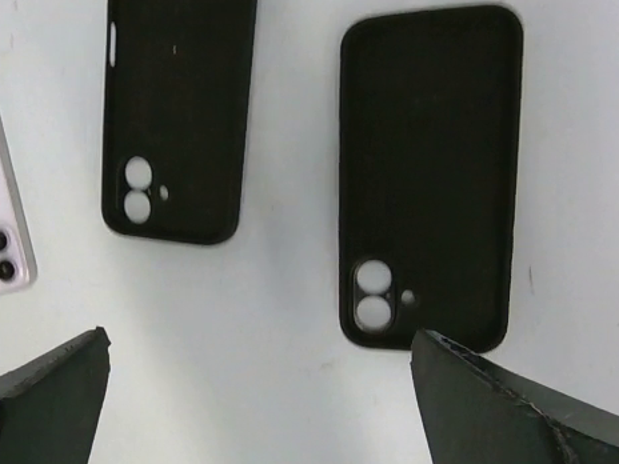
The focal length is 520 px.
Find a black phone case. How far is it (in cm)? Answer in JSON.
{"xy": [431, 79], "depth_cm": 22.8}
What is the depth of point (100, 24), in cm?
27.8
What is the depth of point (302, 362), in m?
0.275
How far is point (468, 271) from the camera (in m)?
0.235
